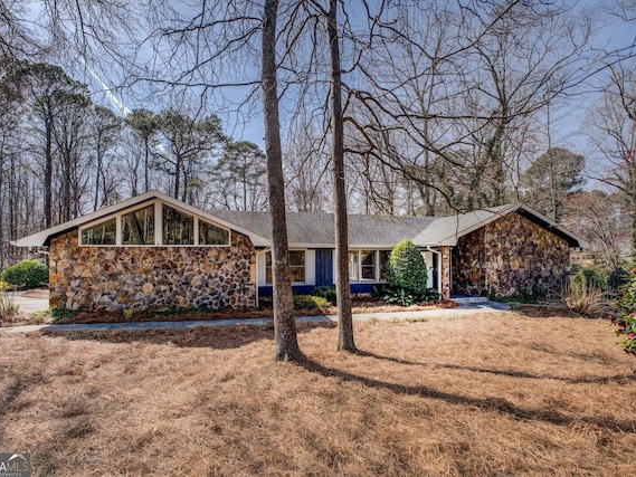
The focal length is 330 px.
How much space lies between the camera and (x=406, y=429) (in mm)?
3210

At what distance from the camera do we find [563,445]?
9.75ft

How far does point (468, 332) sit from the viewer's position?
7691 millimetres

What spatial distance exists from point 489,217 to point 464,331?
611 centimetres

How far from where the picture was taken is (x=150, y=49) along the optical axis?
14.6 ft

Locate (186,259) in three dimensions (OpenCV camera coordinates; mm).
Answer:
(-4105, 658, 10314)

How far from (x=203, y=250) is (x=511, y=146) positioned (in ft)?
28.7

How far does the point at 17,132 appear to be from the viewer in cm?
1510

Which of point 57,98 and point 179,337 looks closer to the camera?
point 179,337

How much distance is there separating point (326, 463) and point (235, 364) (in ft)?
9.67

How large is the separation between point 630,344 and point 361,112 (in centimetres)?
514

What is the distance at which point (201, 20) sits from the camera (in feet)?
14.7

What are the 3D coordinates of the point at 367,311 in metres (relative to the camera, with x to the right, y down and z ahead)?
(1.58, 2.34, 10.71)

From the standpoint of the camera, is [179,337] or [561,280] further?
[561,280]

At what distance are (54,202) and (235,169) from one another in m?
12.5

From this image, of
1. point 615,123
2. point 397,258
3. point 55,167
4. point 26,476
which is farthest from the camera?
point 55,167

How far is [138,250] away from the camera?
998 centimetres

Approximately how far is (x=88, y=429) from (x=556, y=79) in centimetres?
573

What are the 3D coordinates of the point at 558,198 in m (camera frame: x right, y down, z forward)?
(13.09, -2.20, 18.20)

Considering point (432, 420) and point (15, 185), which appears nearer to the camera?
point (432, 420)

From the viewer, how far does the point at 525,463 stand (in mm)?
2703

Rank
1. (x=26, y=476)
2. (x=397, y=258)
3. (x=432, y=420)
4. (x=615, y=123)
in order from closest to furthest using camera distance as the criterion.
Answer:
(x=26, y=476) < (x=432, y=420) < (x=397, y=258) < (x=615, y=123)

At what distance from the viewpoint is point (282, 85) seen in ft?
17.5
